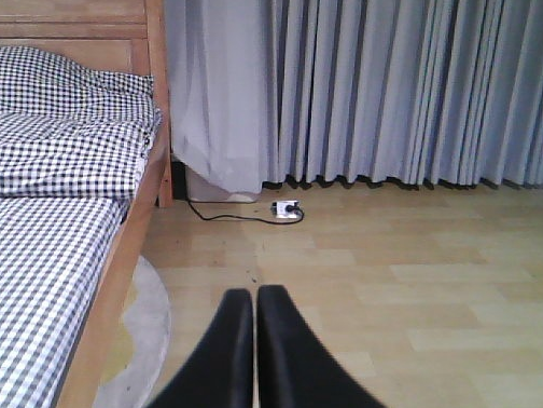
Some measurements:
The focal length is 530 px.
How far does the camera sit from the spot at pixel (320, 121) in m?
2.50 metres.
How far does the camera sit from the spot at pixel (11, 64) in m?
1.88 metres.
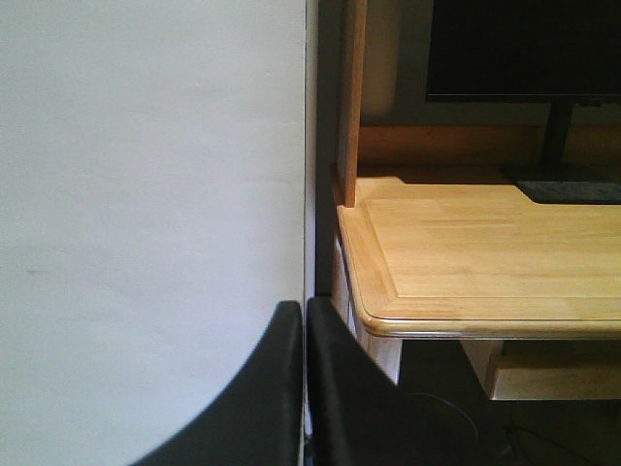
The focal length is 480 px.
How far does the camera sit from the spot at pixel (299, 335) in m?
0.10 metres.
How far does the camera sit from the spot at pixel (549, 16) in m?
0.69 metres.
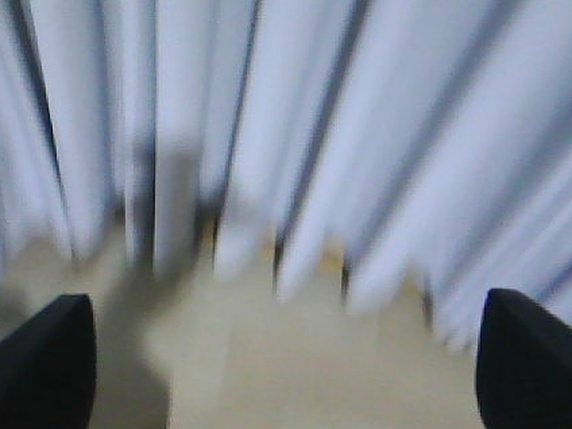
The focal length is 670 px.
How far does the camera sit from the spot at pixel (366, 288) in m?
1.11 metres.
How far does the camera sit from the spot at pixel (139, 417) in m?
1.03 metres.
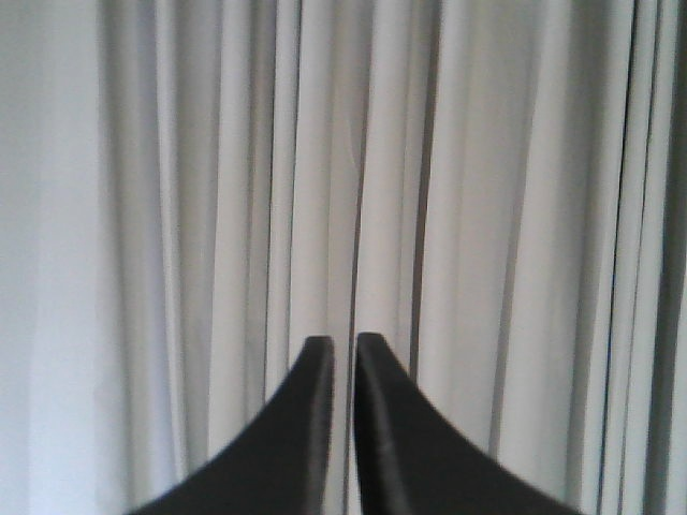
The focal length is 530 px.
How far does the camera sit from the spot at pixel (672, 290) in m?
0.86 metres.
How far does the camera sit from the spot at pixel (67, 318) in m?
0.83 metres.
